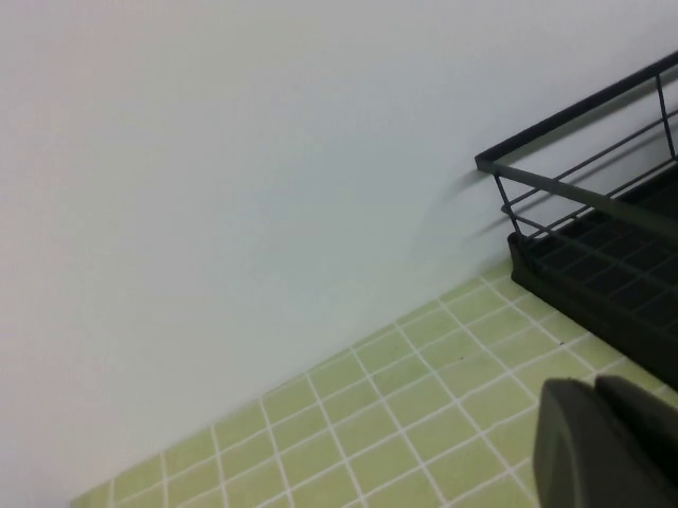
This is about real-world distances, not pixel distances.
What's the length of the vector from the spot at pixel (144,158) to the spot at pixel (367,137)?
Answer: 18.5 cm
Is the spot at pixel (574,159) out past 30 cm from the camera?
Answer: yes
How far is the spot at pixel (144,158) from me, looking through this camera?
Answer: 48.5 cm
